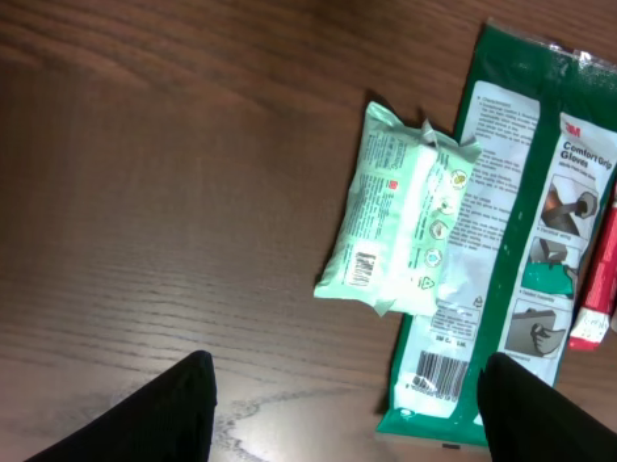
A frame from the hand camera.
To close the horizontal gap between the barcode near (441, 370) and the gripper by moving only the barcode, should it be shifted left or right? Return JSON. -> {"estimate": "left"}
If someone looks at a mirrored copy of this photo, which side, right or left, should they search for the barcode? Return JSON. -> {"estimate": "left"}
